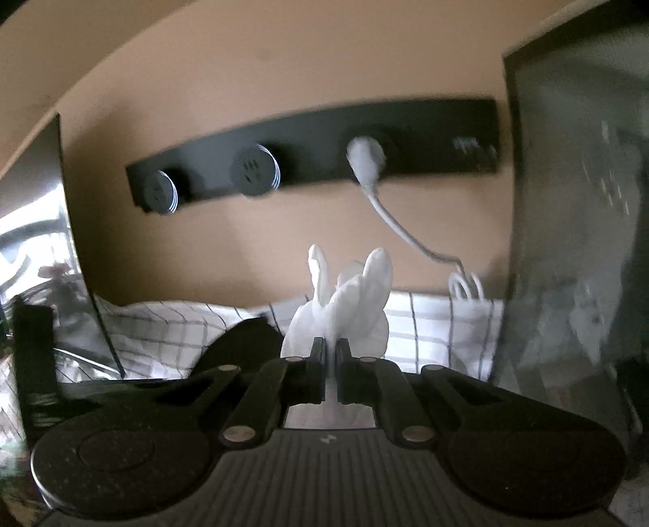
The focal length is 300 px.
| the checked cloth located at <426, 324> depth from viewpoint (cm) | 31 |
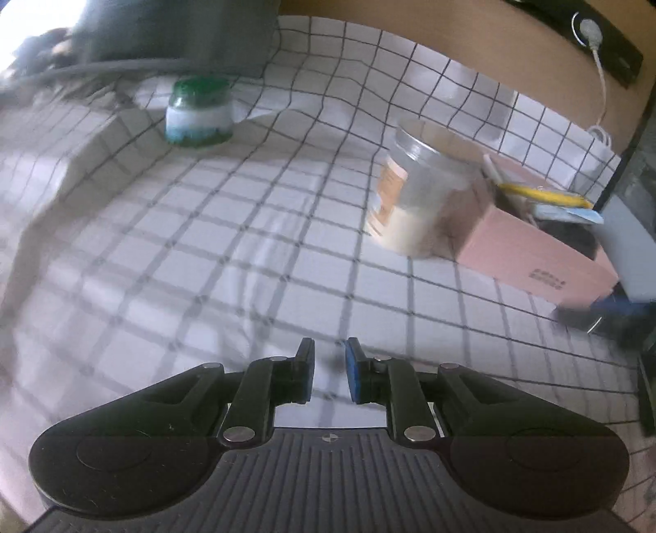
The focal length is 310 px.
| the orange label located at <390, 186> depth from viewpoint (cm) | 23 |
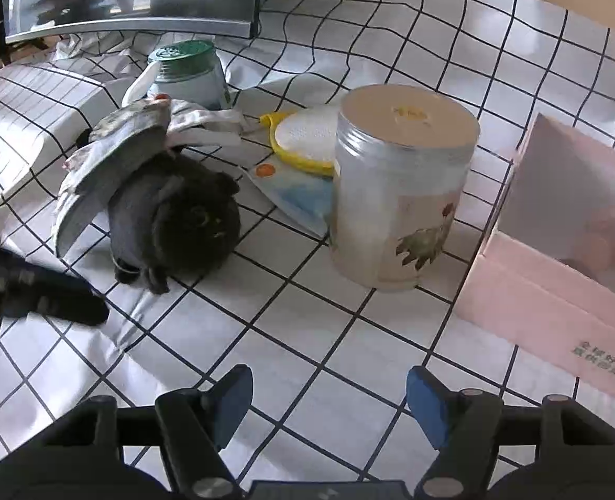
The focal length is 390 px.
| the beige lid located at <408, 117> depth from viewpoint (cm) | 18 |
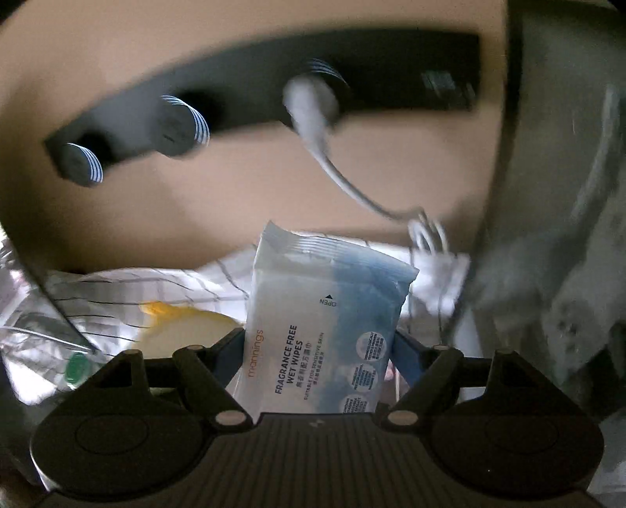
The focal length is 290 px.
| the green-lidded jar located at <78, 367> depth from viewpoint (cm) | 35 |
